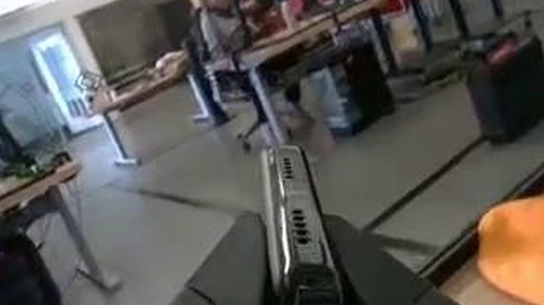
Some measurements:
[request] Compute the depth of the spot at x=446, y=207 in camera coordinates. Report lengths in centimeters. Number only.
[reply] 248
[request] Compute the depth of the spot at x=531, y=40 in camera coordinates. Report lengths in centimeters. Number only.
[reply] 296
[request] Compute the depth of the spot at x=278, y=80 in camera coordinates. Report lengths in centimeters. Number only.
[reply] 391
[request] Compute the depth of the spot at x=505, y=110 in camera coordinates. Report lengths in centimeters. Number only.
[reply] 283
